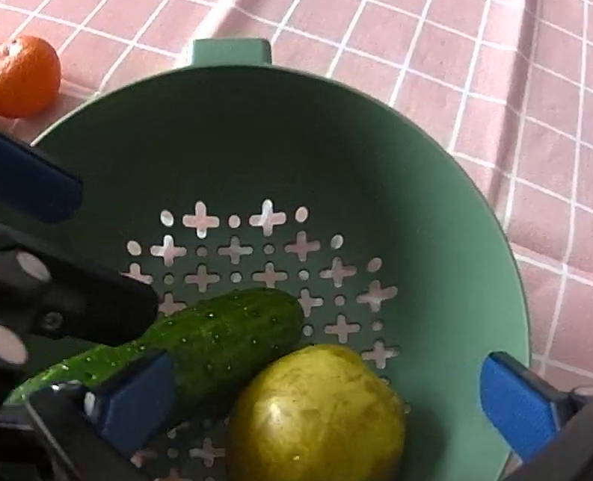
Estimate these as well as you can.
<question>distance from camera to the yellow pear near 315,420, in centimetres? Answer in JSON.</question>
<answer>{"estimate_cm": 17.5}</answer>
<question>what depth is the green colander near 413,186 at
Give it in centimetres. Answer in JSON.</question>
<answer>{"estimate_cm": 20.9}</answer>
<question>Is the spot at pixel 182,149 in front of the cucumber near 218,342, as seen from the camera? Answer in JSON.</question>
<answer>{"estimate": false}</answer>
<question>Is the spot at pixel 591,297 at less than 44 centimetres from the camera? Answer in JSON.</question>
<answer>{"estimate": true}</answer>
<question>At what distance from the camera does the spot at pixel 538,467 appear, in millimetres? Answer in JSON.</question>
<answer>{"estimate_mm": 64}</answer>
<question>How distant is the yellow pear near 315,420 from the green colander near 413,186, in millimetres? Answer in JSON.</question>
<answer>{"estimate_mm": 94}</answer>
